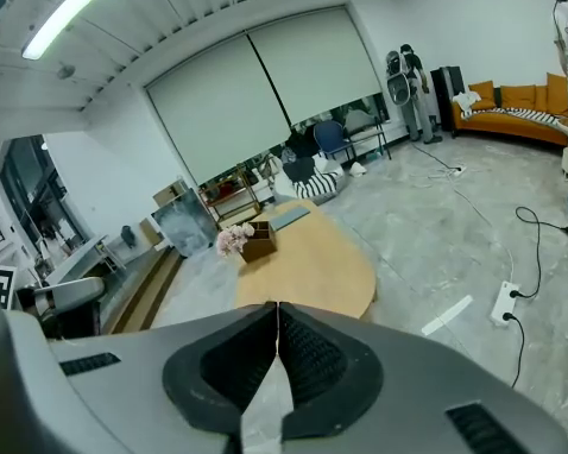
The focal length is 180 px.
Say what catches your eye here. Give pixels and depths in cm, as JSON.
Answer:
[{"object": "table", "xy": [311, 253], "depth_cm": 72.2}]

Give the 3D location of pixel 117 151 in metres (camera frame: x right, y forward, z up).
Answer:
(-2.630, 2.049, 1.151)

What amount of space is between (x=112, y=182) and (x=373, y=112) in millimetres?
4680

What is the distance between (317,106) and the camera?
8.029ft

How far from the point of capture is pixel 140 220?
2.606 metres

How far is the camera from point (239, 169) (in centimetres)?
254.7

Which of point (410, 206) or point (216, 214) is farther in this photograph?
point (216, 214)

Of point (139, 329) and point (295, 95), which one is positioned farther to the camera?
point (295, 95)

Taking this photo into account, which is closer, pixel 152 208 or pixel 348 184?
pixel 348 184

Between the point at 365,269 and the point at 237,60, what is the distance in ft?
10.097

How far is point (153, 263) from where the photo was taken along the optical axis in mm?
2270

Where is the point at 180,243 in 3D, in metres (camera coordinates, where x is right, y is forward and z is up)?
(-1.459, 2.311, -0.240)

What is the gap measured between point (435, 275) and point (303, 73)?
298.4 cm

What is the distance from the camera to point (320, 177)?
2190mm

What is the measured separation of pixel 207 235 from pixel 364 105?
3.311 metres

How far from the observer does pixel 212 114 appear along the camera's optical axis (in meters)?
2.269

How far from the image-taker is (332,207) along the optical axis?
189.5 centimetres

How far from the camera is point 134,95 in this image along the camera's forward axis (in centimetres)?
175.4
